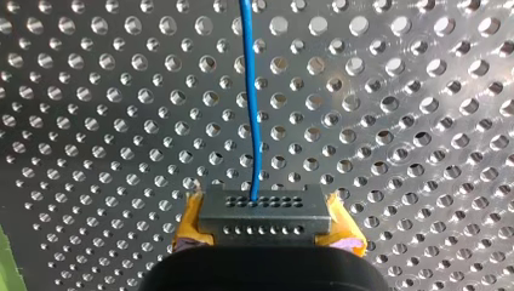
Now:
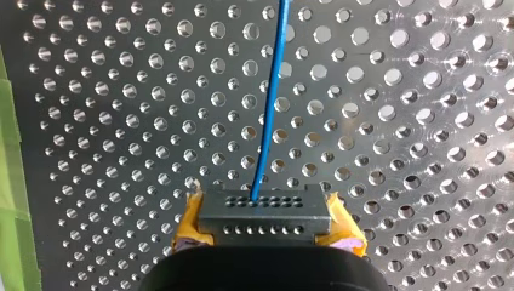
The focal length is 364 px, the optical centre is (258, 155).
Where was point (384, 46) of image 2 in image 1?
out of view
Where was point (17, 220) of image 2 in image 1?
out of view
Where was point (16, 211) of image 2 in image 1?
out of view
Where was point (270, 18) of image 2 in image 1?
out of view
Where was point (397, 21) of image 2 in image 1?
out of view
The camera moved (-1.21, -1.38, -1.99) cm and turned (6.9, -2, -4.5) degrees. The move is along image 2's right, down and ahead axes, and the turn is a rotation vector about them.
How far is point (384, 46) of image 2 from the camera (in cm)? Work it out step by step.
Match in image 1: out of view, so can't triangulate
Depth by eye ≈ 19.5 cm
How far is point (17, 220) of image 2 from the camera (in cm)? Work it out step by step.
Match in image 1: out of view, so can't triangulate
Depth by eye ≈ 30.1 cm
